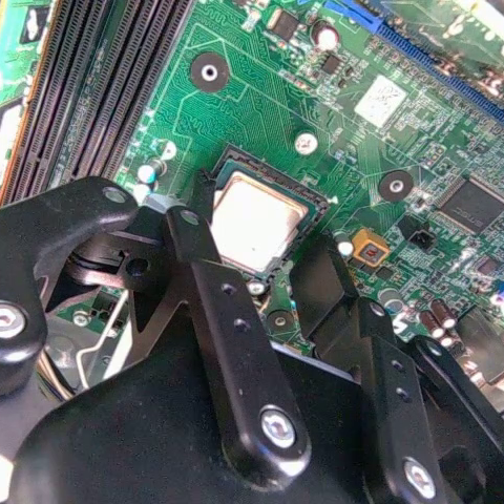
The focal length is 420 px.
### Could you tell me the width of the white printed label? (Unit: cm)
1.1 cm

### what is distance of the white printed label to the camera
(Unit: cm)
13.0 cm

